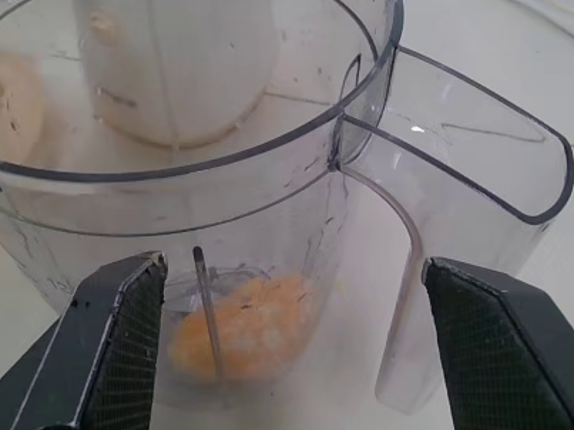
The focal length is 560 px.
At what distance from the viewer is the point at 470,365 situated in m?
0.082

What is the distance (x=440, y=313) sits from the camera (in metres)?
0.096

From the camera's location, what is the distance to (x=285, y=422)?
0.227m

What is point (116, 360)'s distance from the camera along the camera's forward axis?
0.065 meters

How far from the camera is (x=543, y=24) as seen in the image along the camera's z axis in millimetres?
434

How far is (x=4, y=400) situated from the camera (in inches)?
2.22

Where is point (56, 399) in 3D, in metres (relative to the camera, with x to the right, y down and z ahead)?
(-0.024, 0.019, 0.056)

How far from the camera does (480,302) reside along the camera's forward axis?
80 millimetres

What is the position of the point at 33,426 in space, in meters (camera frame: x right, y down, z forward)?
(-0.026, 0.021, 0.054)

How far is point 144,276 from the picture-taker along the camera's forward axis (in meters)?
0.082

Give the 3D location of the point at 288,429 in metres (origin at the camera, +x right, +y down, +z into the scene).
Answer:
(0.001, 0.088, 0.225)

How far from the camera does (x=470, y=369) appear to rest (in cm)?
8.2
